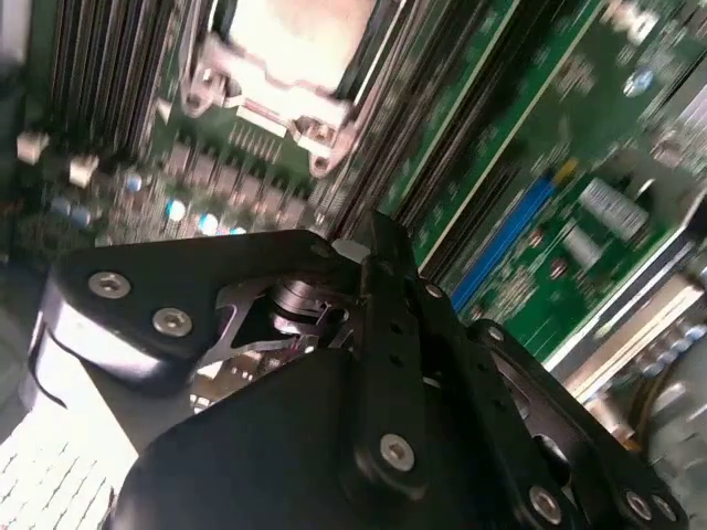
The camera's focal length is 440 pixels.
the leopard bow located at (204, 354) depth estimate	not in this picture
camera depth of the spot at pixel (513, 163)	0.180 metres
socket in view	Y
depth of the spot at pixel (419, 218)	0.192 metres
